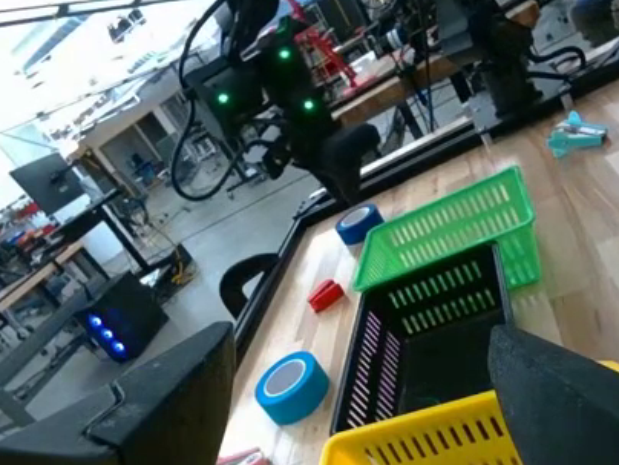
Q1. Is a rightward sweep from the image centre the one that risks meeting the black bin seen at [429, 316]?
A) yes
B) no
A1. A) yes

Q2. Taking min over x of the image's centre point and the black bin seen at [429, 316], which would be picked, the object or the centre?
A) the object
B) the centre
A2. B) the centre

